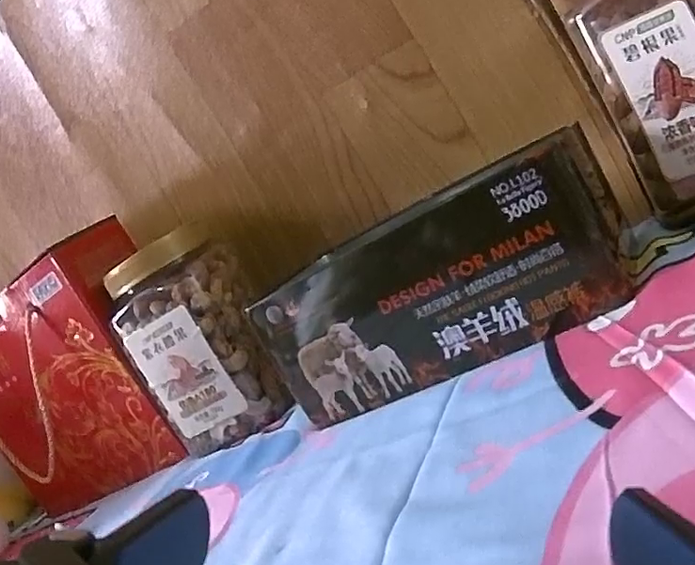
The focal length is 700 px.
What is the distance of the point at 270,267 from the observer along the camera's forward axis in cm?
59.4

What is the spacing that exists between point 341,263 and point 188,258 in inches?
6.81

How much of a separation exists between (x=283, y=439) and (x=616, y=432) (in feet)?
0.792

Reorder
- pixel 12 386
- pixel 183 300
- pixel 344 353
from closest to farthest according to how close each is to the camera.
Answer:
pixel 344 353 → pixel 183 300 → pixel 12 386

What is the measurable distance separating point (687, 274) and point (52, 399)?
0.477m

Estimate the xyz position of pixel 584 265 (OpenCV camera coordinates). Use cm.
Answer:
(10.8, -0.9, 30.7)

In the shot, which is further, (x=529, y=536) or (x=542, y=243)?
(x=542, y=243)

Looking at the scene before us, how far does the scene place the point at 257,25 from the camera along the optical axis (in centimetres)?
52.3

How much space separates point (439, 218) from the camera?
1.074 feet

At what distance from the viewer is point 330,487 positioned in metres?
0.303

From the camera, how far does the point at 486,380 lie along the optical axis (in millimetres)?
316

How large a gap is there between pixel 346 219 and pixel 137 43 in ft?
0.776

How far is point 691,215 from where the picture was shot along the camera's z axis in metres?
0.346

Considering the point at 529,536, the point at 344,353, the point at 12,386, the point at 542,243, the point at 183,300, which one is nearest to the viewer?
the point at 529,536

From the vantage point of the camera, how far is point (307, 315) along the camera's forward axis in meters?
0.373

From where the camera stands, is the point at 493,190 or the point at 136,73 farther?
the point at 136,73

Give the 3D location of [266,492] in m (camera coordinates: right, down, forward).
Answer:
(-0.042, 0.105, 0.342)

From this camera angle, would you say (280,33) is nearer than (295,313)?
No

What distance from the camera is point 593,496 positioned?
0.185 metres

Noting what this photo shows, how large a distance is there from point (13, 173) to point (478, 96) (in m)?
0.454

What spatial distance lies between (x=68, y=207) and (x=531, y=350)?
1.602 feet

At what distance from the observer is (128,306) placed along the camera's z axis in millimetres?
486

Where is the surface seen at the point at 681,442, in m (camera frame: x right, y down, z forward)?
(0.096, 0.045, 0.182)
